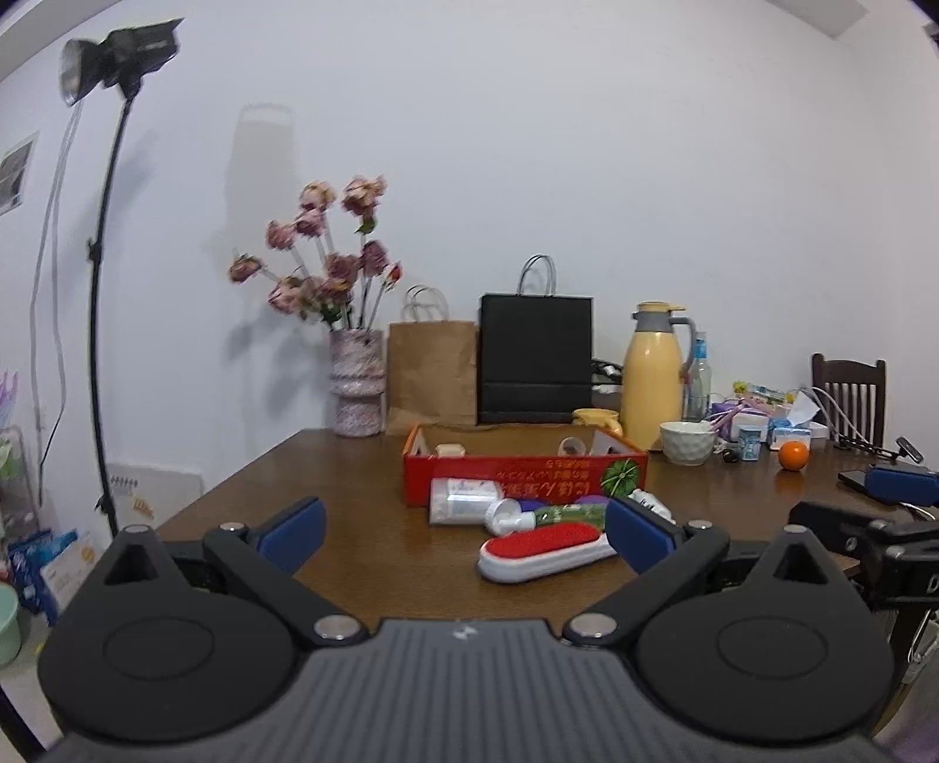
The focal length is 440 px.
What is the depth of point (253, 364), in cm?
104.4
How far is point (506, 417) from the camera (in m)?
0.97
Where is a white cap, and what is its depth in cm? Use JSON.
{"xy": [506, 517], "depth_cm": 46.3}
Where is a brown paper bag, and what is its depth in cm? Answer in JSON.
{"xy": [432, 358], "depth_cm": 99.8}
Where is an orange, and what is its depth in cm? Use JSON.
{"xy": [793, 454], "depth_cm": 64.5}
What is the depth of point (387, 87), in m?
0.97
